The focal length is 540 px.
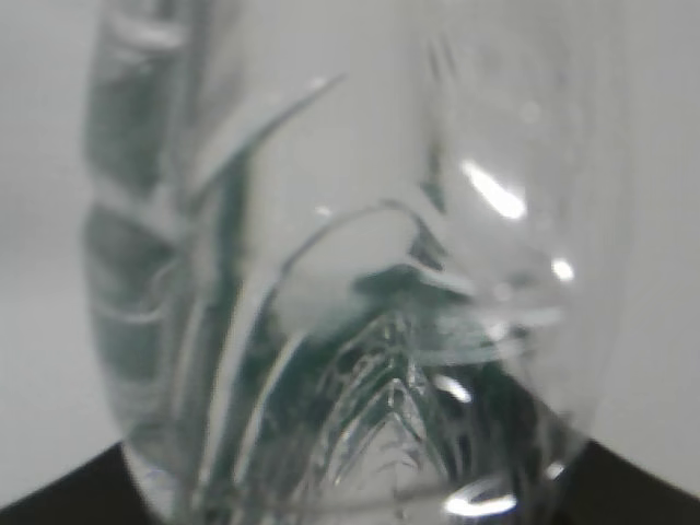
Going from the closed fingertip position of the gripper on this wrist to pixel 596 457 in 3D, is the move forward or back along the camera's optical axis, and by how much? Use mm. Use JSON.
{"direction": "back", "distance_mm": 48}

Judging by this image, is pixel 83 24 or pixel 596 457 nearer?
pixel 596 457

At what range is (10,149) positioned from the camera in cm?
29.9

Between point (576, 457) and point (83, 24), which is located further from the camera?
point (83, 24)

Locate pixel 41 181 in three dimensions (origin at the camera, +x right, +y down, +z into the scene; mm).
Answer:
(-182, -36, 316)

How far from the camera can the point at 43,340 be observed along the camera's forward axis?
1.053 feet

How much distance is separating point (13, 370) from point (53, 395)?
0.088ft

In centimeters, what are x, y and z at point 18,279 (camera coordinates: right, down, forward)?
(-19.7, 2.2, 31.9)

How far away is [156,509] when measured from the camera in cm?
6.2

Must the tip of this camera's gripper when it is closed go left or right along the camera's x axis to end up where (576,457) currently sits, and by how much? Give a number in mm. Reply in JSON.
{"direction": "right", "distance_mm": 31}

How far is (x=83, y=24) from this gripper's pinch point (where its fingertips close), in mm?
284

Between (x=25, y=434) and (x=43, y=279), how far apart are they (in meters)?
0.093

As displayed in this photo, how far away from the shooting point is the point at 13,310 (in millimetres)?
320

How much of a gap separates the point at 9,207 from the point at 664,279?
1.278 ft

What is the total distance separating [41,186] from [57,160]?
0.060ft

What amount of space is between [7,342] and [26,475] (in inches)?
3.15

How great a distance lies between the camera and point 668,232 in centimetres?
33.2

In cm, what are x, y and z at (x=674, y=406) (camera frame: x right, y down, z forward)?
(19.4, 9.9, 32.7)

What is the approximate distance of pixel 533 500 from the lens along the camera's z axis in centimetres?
6.5

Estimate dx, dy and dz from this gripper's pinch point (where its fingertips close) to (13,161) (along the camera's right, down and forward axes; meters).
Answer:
(-0.189, -0.071, 0.182)

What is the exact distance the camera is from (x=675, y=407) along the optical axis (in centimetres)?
32.7

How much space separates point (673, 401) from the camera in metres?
0.327

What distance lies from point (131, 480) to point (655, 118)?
36.2 cm

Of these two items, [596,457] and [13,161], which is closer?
[596,457]

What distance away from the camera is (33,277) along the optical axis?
0.320m
